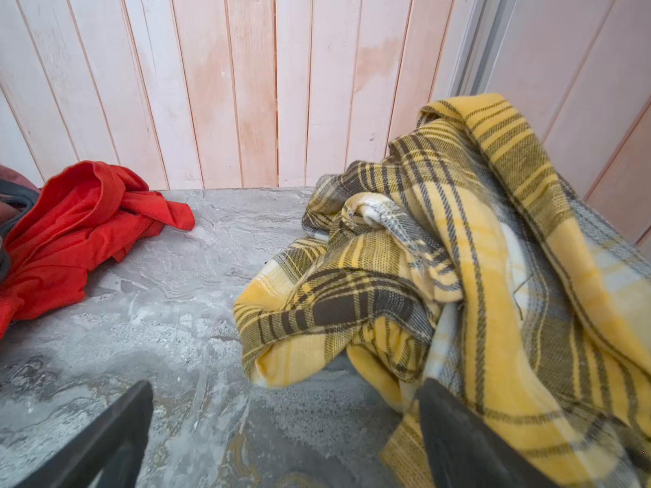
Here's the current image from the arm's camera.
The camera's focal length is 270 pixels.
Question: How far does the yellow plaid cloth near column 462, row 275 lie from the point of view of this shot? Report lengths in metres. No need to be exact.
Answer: 0.13 metres

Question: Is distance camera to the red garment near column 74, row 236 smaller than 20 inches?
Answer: yep

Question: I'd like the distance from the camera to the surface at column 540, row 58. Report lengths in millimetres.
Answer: 346 millimetres

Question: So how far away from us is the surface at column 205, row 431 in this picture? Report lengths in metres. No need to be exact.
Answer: 0.18 metres

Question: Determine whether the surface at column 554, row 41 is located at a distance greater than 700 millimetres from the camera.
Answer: nope

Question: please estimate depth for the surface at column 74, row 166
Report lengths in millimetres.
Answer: 261 millimetres

